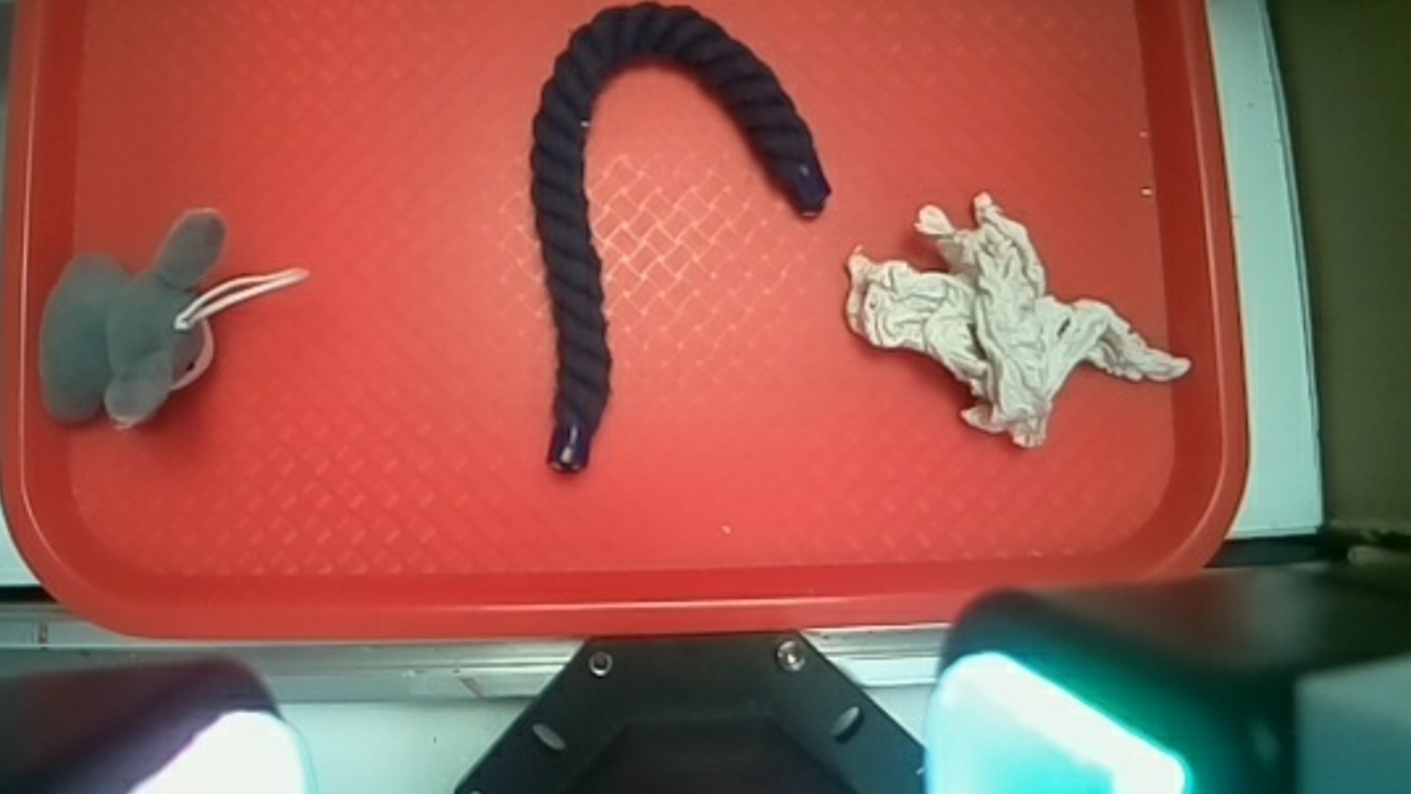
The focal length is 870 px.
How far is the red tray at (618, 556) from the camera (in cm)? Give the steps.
Actual size: about 41.2 cm
Opposite edges: (9, 205), (1225, 205)
Size in the image = 1225 - 9 = 1216 px
Depth = focal length * actual size / size in the image = 870 * 41.2 / 1216 = 29.5 cm
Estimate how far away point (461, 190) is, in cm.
29.4
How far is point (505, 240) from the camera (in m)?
0.293
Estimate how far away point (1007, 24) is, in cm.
30.3
